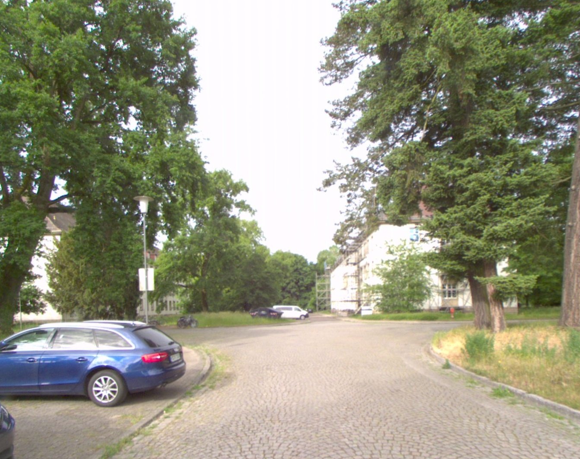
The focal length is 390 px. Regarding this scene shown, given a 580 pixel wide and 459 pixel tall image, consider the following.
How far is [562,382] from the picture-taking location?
6783 millimetres

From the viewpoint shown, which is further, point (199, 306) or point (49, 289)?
point (199, 306)

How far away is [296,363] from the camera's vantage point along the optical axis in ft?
37.5

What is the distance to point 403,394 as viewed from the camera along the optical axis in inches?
281

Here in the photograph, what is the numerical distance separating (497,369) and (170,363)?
703cm

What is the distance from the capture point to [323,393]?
741 centimetres

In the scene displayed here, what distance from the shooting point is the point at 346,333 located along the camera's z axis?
2285 centimetres

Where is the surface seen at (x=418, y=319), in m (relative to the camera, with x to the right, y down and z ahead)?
(12.50, 8.68, 37.14)

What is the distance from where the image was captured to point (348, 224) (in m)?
18.4

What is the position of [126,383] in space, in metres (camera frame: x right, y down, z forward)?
(-2.75, 2.55, 6.24)

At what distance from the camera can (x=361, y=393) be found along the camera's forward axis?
7.22 m

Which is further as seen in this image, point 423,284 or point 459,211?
point 423,284

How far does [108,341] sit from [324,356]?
7840 mm

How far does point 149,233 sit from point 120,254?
28.3ft

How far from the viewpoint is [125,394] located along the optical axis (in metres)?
6.20

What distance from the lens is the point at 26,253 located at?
1860 centimetres

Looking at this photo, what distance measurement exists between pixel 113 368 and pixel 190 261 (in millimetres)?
48824

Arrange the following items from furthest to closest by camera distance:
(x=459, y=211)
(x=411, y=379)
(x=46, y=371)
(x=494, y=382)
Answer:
(x=459, y=211) > (x=411, y=379) > (x=494, y=382) > (x=46, y=371)

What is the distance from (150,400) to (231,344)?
10966 mm

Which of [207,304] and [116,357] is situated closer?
[116,357]

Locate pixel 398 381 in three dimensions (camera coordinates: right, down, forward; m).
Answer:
(2.48, 3.40, 8.41)

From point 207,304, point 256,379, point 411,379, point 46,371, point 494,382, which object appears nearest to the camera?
point 46,371

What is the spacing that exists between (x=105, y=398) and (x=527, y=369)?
8199 mm
